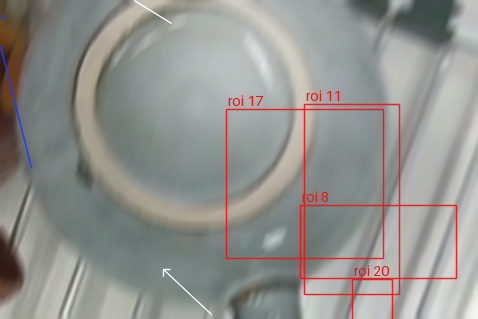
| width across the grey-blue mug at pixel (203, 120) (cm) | 8.8 |
